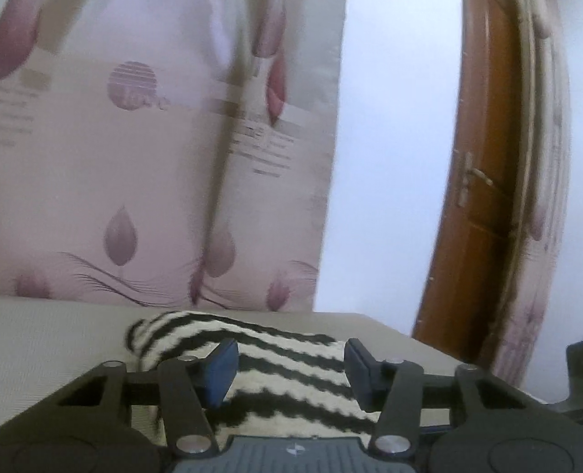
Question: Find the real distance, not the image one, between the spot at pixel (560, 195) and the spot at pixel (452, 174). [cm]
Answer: Just about 70.8 cm.

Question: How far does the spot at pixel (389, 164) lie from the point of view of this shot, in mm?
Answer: 750 mm.

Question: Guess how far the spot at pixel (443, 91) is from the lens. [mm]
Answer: Close to 830 mm.

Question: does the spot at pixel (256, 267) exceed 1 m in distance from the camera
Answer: No.

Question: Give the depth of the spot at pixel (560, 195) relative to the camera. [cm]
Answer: The camera is 109.7 cm from the spot at pixel (560, 195).

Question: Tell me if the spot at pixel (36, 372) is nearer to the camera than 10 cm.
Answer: No.

